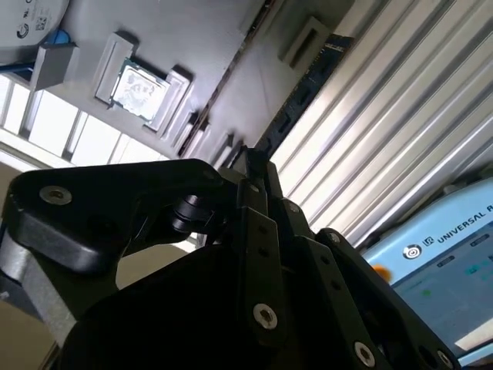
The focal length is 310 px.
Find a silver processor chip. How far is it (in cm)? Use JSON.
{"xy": [139, 92], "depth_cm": 23.7}
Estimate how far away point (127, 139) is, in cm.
27.5
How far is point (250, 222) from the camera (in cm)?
9.2
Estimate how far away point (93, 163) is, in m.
0.288
